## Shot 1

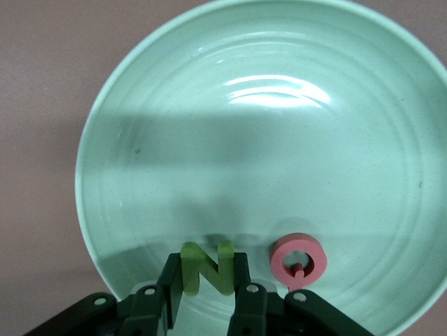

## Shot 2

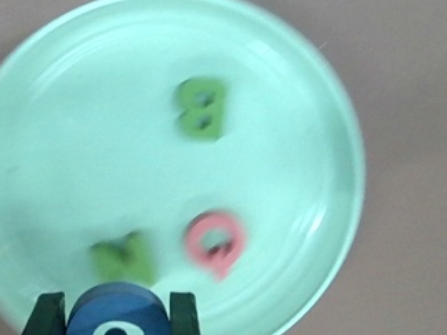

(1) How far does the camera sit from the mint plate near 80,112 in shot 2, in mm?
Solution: 263
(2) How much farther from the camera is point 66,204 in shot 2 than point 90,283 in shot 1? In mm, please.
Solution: 93
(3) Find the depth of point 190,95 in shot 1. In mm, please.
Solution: 146
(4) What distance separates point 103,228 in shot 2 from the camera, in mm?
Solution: 283
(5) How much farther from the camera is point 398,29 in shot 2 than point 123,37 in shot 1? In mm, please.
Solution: 142
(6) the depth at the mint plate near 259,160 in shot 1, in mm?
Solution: 152
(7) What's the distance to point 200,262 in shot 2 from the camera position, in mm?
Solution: 294
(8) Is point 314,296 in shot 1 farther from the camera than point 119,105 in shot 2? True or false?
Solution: false
